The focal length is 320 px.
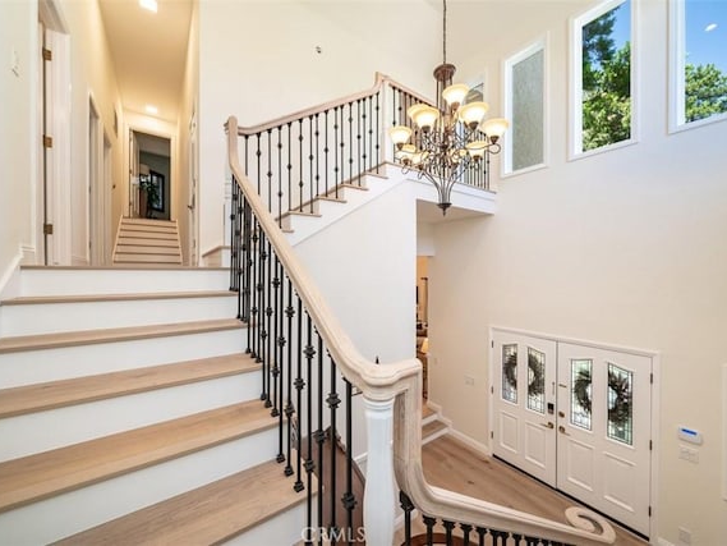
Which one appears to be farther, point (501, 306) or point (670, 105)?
point (501, 306)

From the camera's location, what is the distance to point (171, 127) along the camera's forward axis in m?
7.45

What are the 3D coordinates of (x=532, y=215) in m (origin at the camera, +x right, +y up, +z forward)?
(2.38, 0.81, 4.54)

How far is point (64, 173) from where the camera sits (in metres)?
2.68

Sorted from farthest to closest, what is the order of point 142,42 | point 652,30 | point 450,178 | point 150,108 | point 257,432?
point 150,108, point 142,42, point 652,30, point 450,178, point 257,432

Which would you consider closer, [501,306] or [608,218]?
[608,218]

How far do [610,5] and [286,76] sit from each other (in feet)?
13.1

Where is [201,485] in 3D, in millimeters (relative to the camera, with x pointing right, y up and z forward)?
(-644, -842, 1268)

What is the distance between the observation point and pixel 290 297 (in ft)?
4.67

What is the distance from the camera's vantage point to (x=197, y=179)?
3571mm

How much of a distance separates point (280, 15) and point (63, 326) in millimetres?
4222

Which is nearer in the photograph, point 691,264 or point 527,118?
point 691,264

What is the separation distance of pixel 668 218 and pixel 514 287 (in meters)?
1.85

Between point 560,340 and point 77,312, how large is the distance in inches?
188

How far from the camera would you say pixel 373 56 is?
5080 millimetres

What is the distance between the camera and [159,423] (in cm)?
139

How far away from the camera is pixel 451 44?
540 cm

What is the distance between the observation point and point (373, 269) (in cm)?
329

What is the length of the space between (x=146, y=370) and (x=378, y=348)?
219cm

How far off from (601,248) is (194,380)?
14.3ft

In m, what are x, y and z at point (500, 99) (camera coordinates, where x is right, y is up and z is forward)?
(2.15, 2.73, 5.05)

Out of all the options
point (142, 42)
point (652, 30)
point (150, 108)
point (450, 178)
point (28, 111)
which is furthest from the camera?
point (150, 108)

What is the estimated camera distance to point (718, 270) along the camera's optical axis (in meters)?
3.00
